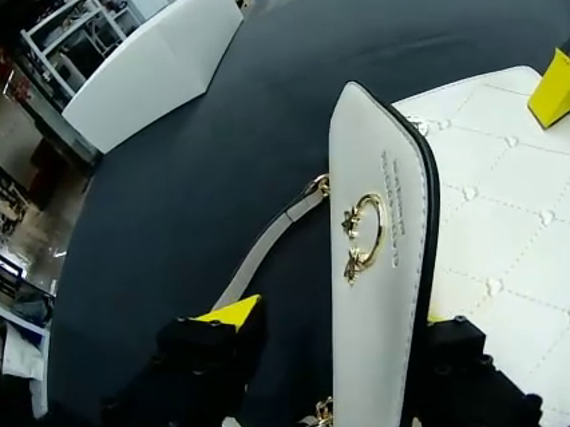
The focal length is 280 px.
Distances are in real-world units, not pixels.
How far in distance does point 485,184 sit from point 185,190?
0.939 feet

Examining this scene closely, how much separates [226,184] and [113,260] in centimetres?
19.1

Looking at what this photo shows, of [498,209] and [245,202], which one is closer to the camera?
[498,209]

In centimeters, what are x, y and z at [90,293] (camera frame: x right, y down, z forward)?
(-26.8, 11.0, 30.8)

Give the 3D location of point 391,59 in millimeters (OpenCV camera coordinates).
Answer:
(117, -176, 272)

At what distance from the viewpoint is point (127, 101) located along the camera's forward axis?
42.4cm

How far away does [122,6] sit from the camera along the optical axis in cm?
280.4

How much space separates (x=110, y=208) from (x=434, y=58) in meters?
0.487

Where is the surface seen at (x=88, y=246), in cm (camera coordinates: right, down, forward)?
(-31.2, 5.5, 36.7)

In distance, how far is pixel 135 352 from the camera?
0.738ft

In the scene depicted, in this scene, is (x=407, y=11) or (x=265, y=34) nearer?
(x=407, y=11)

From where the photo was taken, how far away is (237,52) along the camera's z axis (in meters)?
0.474

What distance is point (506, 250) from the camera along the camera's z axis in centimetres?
9.4

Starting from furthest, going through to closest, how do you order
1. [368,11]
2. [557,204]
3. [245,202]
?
[368,11] > [245,202] > [557,204]

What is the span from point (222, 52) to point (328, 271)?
49.9 cm

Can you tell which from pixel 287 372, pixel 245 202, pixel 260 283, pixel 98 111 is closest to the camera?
pixel 287 372

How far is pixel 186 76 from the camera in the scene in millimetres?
399

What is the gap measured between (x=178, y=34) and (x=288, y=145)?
0.303 m

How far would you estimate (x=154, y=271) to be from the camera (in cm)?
26.6

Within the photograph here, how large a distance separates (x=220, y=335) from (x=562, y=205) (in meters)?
0.154

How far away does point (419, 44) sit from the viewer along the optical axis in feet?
0.880

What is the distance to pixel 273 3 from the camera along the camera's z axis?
61.2cm

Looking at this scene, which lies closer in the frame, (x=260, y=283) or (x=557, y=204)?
(x=557, y=204)
